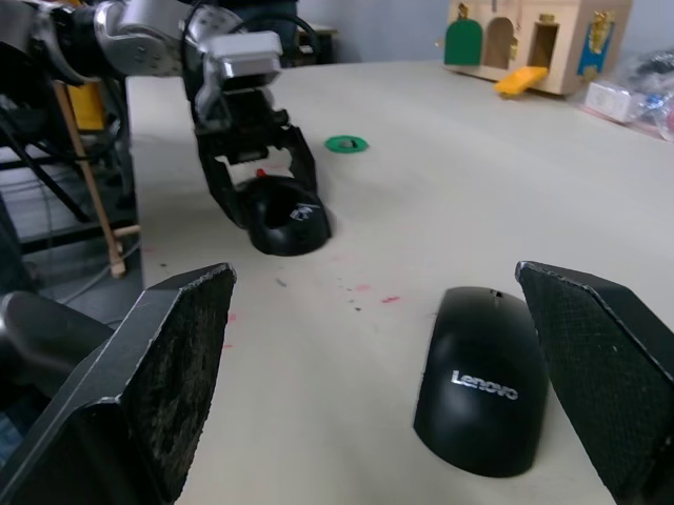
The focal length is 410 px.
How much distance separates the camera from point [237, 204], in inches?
12.0 in or so.
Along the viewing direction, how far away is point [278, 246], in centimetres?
29.0 cm from the camera.
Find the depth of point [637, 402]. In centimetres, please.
Roughly 6.3 cm from the viewpoint.
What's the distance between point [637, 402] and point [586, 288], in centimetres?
My estimate is 2.1 cm.
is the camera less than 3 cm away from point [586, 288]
No.
